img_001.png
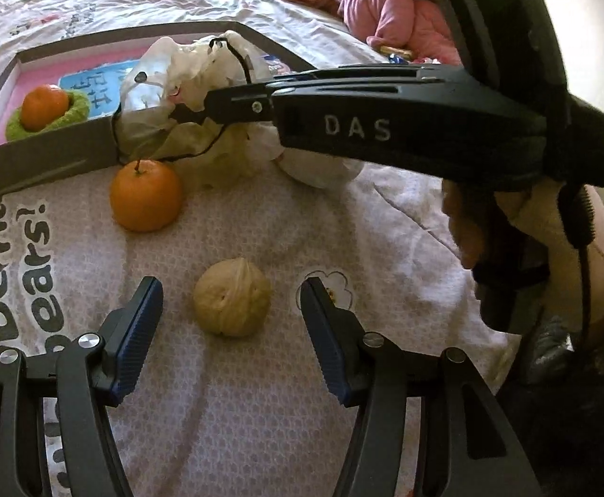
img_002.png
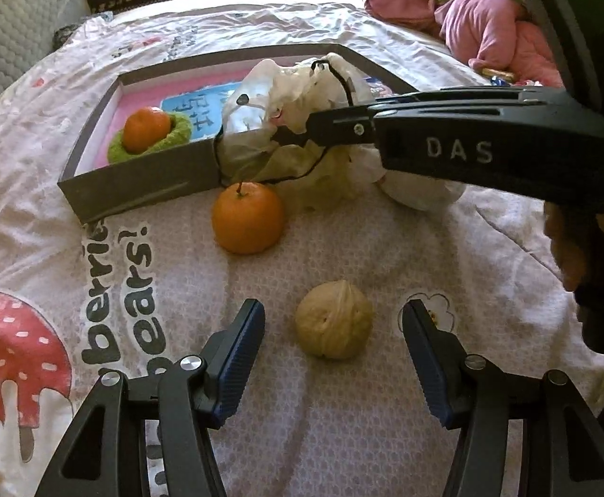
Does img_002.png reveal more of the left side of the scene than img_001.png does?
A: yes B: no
A: yes
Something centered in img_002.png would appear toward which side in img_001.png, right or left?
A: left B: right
A: left
